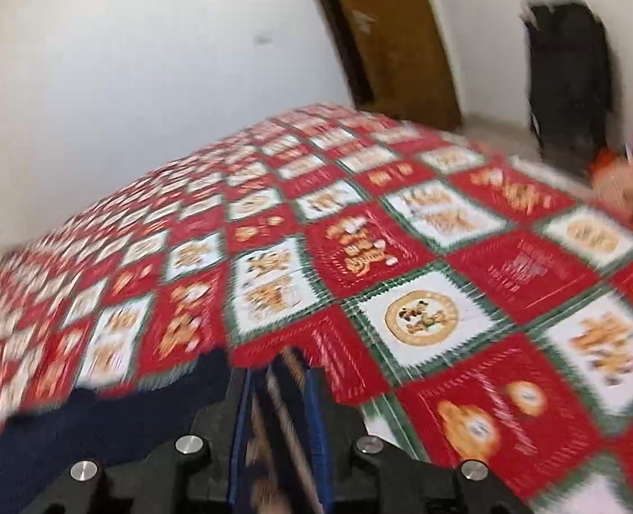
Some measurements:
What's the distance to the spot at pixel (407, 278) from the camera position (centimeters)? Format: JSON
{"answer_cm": 28}
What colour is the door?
The door is brown.
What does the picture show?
A gripper holds dark fabric over a bed covered with a patterned, checkered sheet, with a door and a dark bag in the background.
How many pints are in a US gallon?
There are eight pints in a US gallon.
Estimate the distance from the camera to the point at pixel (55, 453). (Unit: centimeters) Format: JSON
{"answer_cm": 18}
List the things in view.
Bed, patterned sheet, dark cloth, gripper, door, dark bag, wall
